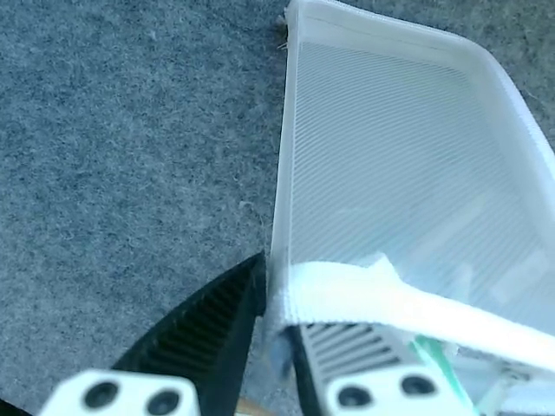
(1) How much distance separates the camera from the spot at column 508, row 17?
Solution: 24.9 cm.
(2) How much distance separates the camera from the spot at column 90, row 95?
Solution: 25.3 cm.
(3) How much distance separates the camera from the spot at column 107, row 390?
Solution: 7.2 cm.
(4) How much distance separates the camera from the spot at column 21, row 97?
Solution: 25.3 cm.
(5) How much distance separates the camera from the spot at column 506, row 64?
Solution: 25.2 cm.
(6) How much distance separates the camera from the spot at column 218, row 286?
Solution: 11.4 cm.
